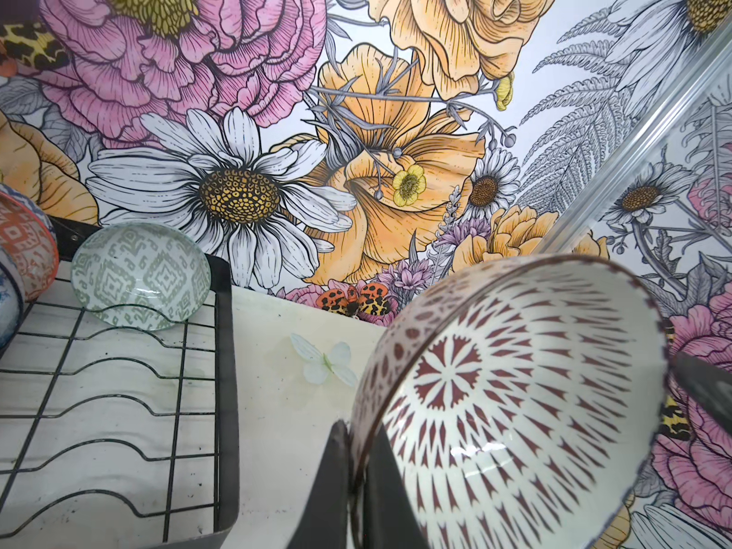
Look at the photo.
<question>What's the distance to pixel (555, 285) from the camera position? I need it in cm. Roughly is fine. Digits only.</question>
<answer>12</answer>
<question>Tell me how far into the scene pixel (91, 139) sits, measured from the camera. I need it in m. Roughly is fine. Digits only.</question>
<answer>0.35</answer>
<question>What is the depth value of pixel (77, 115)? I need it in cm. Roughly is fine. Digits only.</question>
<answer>33</answer>
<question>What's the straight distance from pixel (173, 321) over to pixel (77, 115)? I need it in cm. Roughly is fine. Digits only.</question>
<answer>24</answer>
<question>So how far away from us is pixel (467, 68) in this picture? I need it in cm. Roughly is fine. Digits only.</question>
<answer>42</answer>
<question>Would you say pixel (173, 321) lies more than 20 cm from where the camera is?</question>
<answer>yes</answer>
